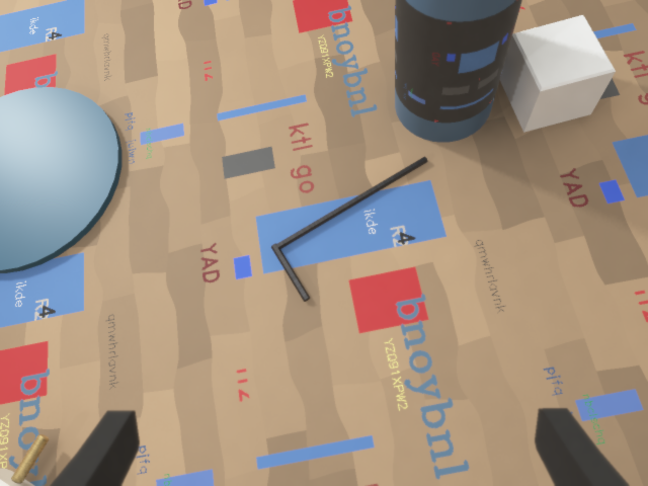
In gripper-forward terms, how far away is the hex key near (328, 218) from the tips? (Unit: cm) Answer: 12.6 cm
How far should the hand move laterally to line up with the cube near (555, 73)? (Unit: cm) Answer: right by 8.6 cm
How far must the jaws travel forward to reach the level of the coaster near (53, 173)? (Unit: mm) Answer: 153 mm
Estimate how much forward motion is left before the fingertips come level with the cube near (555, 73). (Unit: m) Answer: 0.127 m
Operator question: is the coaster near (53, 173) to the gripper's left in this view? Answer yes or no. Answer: yes
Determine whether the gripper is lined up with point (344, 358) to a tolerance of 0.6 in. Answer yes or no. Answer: no
